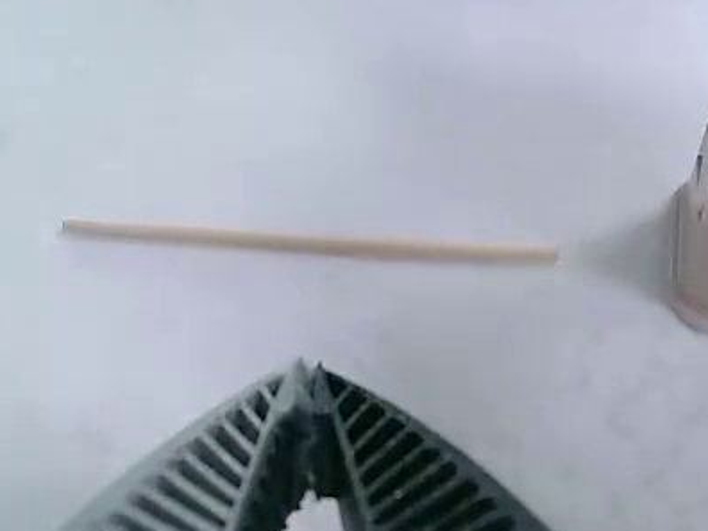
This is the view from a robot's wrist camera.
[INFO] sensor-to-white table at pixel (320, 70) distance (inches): 14
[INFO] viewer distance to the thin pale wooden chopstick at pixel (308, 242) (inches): 12
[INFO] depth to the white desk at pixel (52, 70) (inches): 15
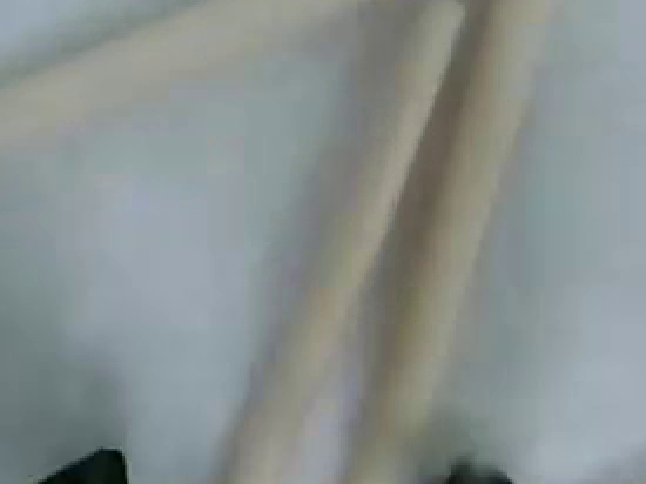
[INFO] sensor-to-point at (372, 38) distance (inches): 4
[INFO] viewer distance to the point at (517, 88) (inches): 4
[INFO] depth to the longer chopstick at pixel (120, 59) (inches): 4
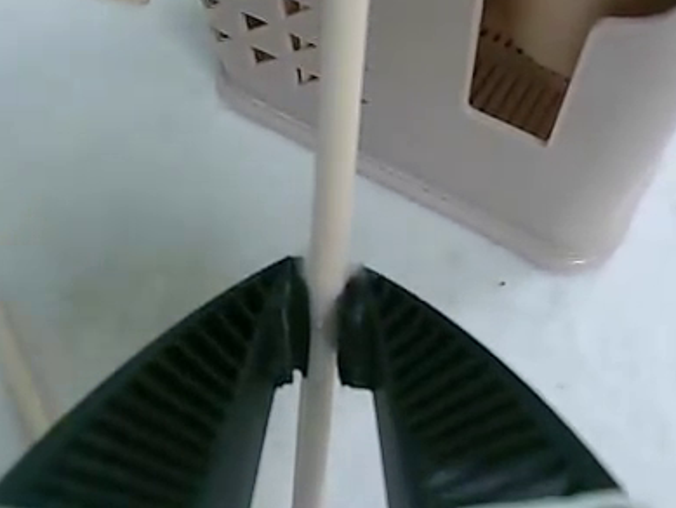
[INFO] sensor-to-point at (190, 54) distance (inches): 11
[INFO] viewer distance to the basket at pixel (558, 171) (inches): 8
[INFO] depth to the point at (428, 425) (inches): 4
